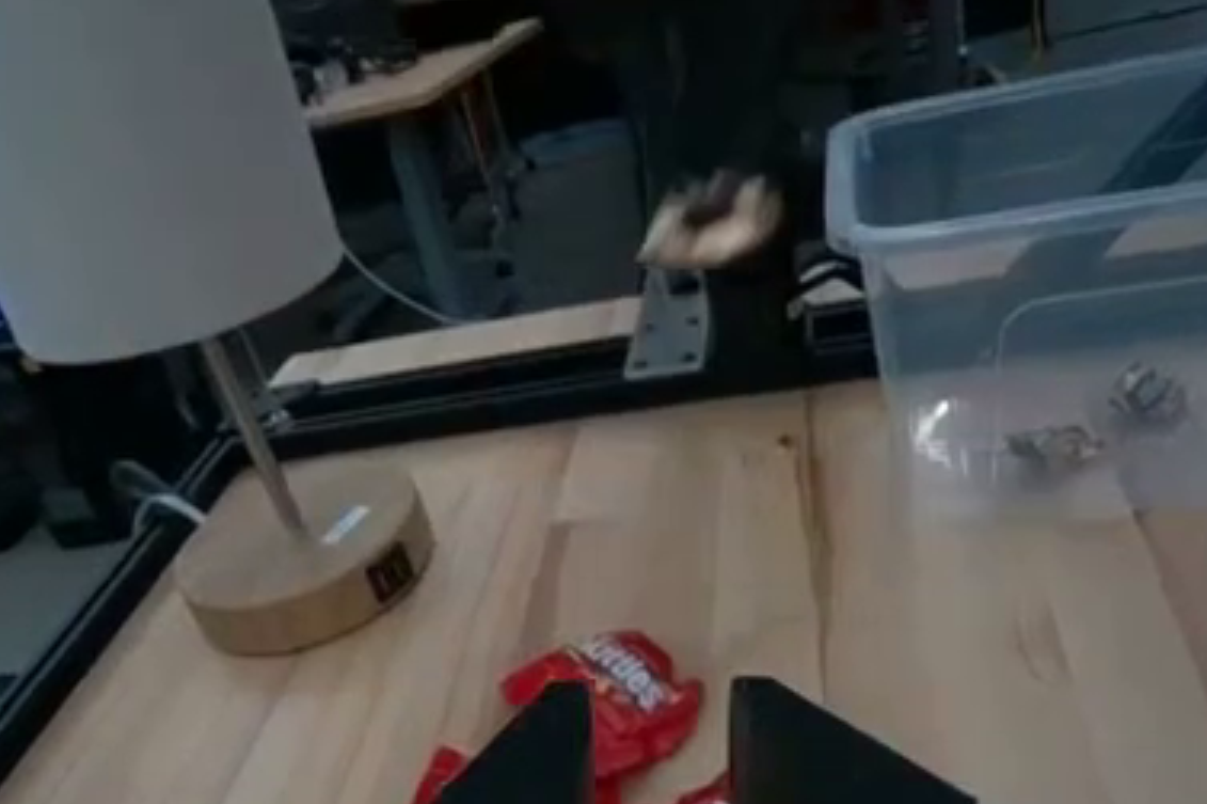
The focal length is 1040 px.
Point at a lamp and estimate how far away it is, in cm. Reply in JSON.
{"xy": [91, 84], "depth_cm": 38.9}
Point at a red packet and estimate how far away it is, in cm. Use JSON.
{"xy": [648, 703], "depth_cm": 41.5}
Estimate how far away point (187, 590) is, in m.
0.545
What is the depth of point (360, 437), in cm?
70.2
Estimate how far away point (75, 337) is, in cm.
43.4
